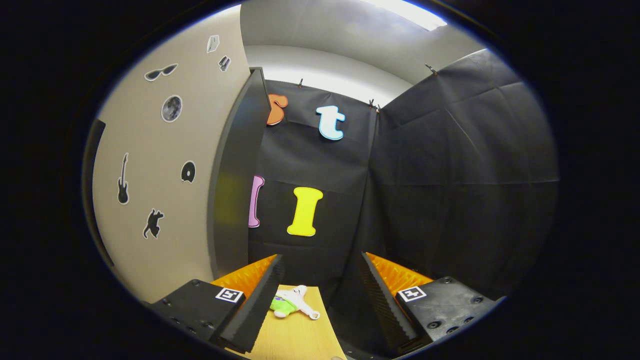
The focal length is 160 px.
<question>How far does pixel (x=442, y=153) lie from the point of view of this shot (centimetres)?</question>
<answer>Roughly 49.7 centimetres.</answer>
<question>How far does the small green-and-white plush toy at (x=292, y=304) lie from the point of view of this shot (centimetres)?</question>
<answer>Roughly 39.4 centimetres.</answer>
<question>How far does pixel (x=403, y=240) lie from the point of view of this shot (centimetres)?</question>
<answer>Roughly 59.9 centimetres.</answer>
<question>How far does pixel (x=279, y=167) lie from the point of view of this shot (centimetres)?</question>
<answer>Roughly 82.2 centimetres.</answer>
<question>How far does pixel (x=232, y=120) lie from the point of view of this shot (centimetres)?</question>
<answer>Roughly 30.7 centimetres.</answer>
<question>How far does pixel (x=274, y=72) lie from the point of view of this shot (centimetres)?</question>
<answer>Roughly 93.7 centimetres.</answer>
